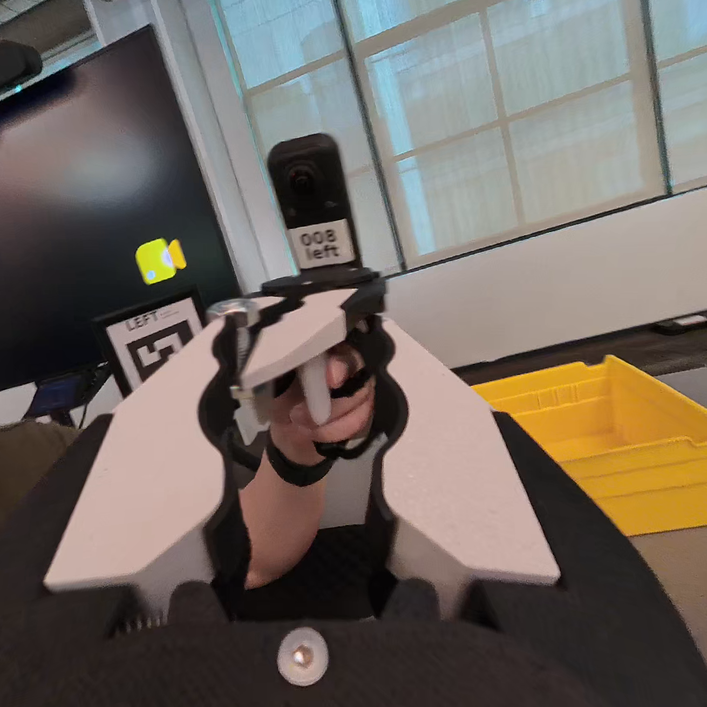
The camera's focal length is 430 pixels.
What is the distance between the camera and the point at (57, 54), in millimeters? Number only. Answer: 2619
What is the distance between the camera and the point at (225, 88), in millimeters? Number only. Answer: 2640
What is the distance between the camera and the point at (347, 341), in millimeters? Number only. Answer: 239
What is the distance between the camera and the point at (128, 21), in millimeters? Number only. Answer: 2356
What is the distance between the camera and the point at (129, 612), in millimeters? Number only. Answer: 58
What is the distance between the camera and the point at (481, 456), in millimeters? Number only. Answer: 84
